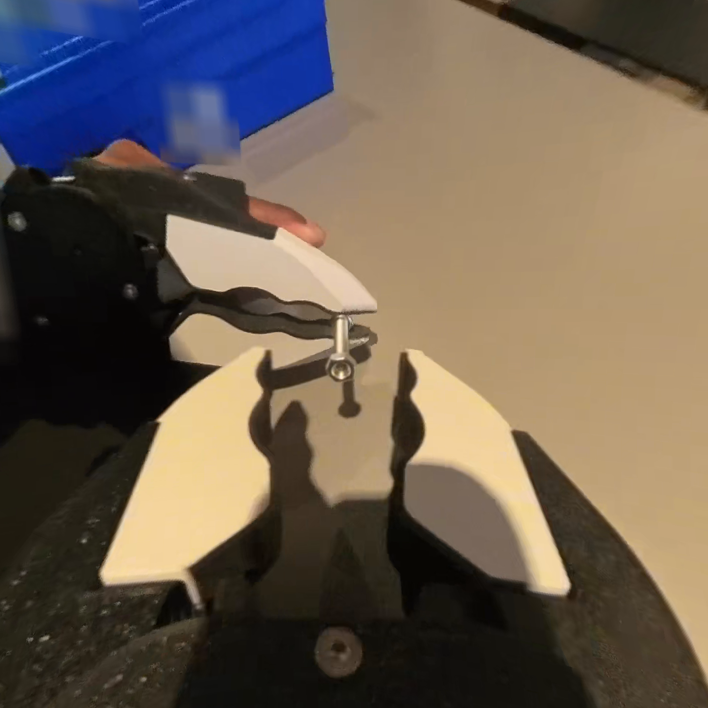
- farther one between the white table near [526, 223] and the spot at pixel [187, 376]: the white table near [526, 223]
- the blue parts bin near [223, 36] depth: 31.7 cm
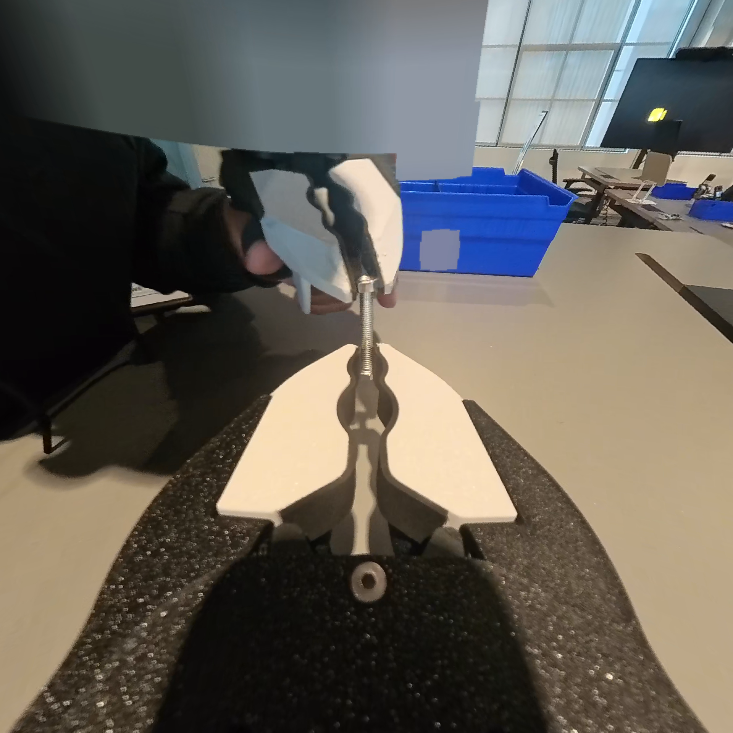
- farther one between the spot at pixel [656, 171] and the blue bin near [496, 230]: the spot at pixel [656, 171]
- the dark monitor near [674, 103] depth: 385.1 cm
